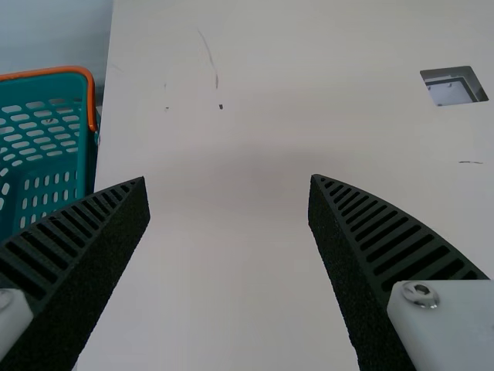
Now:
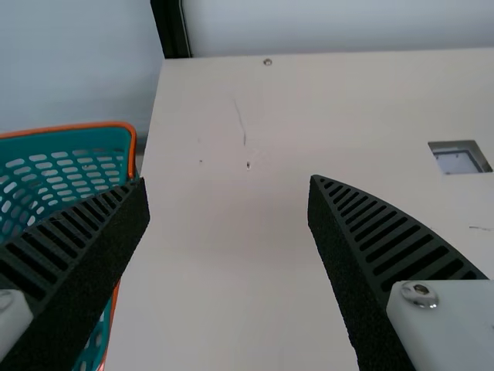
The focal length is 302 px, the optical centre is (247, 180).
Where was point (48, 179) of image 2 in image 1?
[5, 138]
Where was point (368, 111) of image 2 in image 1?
[354, 38]
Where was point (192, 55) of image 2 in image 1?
out of view
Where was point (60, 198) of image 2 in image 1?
[24, 157]
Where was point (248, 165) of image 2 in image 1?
[221, 107]
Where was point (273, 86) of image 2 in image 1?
[246, 13]
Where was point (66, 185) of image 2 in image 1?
[28, 143]
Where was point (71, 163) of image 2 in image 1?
[27, 118]
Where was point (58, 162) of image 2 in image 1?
[12, 118]
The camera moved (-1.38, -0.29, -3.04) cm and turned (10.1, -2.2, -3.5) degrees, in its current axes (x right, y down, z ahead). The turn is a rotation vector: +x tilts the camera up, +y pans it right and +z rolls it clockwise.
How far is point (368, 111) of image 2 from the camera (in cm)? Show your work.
Match in image 1: (354, 38)
Lens distortion: small
Without the rotation = (354, 38) rotated by (-10.1, 2.2, 3.5) degrees = (367, 104)
Parallax in y = 104 - 111 = -7 px, too small to triangulate
Depth ≈ 41.2 cm
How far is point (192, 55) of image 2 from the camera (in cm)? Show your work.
Match in image 1: out of view, so can't triangulate
Depth ≈ 52.0 cm
